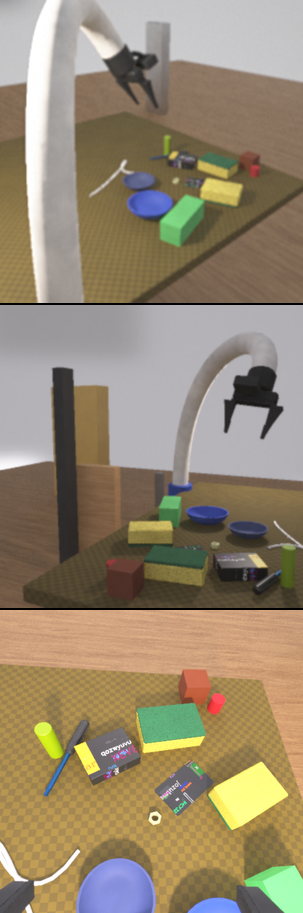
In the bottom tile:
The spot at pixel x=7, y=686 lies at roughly 41.8 cm from the camera.
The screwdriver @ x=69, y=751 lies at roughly 35.6 cm from the camera.
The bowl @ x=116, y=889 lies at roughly 28.6 cm from the camera.
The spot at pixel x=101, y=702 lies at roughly 42.2 cm from the camera.
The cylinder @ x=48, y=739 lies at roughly 31.6 cm from the camera.
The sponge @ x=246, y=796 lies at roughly 32.4 cm from the camera.
